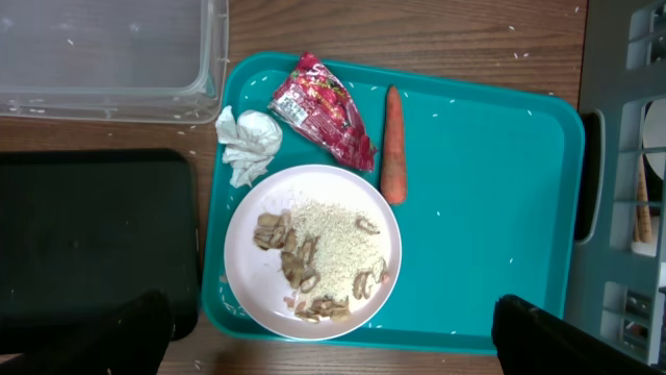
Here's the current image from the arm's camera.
After a horizontal flip of the picture, which one should I tell a viewer is the rightmost, the white tissue @ column 251, row 136 or the orange carrot @ column 393, row 163? Answer in JSON. -> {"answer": "the white tissue"}
To increase the gap between the orange carrot @ column 393, row 163 and the white tissue @ column 251, row 136 by moving only the orange carrot @ column 393, row 163, do I sweep it right or left in the image? Answer in JSON. -> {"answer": "right"}
Is the claim 'the tray @ column 493, row 139 is not on the left side of the photo' correct? Answer in JSON. -> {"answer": "yes"}
